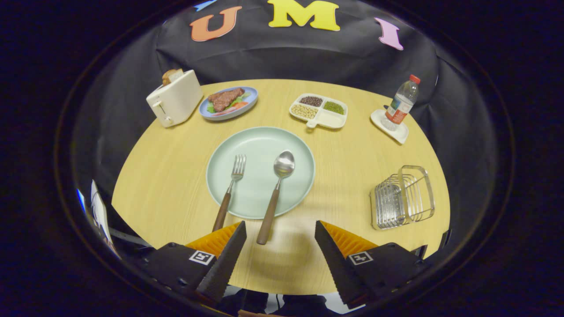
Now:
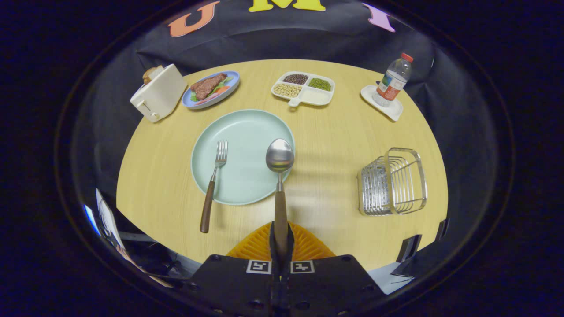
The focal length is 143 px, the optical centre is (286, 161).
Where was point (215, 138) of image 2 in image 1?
[233, 151]
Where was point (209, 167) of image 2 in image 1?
[225, 179]
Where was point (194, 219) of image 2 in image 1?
[202, 228]
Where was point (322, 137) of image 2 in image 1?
[337, 158]
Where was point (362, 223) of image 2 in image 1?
[374, 236]
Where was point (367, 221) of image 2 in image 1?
[379, 235]
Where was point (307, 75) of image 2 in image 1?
[322, 97]
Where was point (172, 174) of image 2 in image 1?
[181, 181]
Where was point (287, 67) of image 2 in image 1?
[303, 88]
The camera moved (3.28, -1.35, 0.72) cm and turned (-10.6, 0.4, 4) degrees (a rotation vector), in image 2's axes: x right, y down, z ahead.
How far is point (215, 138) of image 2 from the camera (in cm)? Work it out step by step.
In image 1: (233, 151)
Lens distortion: too large to triangulate
Estimated depth ≈ 28.2 cm
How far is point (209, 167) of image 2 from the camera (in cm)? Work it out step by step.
In image 1: (225, 179)
Lens distortion: too large to triangulate
Estimated depth ≈ 25.5 cm
